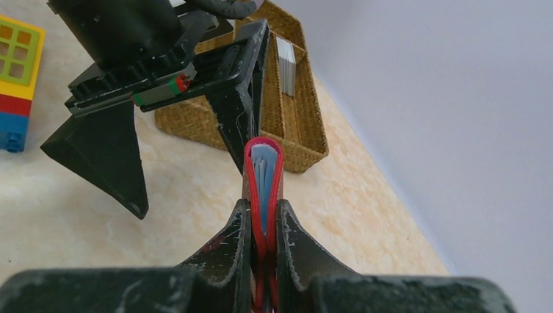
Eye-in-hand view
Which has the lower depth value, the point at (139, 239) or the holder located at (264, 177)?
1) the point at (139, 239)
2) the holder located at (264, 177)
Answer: 2
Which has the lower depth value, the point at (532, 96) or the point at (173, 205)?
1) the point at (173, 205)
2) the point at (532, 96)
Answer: 1
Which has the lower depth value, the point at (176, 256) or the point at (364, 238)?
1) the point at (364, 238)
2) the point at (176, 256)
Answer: 2
